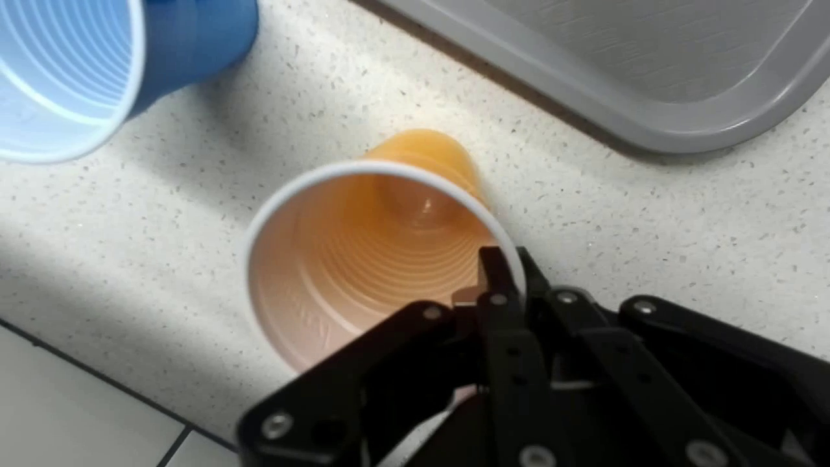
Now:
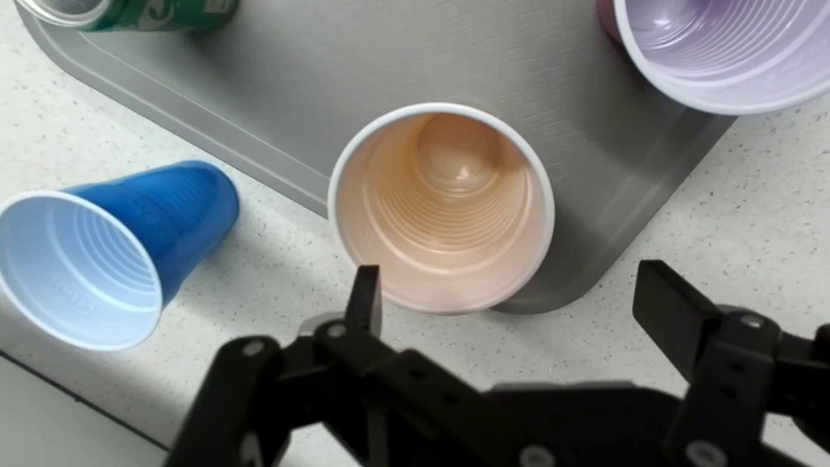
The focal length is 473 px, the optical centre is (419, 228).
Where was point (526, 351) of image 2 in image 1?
[678, 226]
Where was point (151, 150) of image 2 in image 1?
out of view
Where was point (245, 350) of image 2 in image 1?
on the gripper
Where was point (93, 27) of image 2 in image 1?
out of view
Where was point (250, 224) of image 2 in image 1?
[275, 48]
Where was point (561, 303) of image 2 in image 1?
[759, 130]
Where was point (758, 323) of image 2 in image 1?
on the gripper
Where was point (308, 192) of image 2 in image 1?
out of view
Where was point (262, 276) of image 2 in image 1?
[292, 135]
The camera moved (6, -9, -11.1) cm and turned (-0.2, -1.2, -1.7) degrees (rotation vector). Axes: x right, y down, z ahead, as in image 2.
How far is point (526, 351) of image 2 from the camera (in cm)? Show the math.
In image 1: (678, 226)
Lens distortion: small
With the camera's turn undone = (678, 226) rotated by (0.2, 1.2, 1.7) degrees = (691, 232)
Parallax in x = 691 - 526 = 165 px
Pixels from centre = 691 - 419 = 272 px
Depth = (focal length × move right - pixels from centre × move ahead) / parallax = (473 × 6 - 272 × (-11.1)) / 165 = (2838 - (-3019.2)) / 165 = 5857.2 / 165 = 35.5 cm
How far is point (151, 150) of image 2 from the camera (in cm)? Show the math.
In image 1: out of view, so can't triangulate
Estimated depth ≈ 33.8 cm
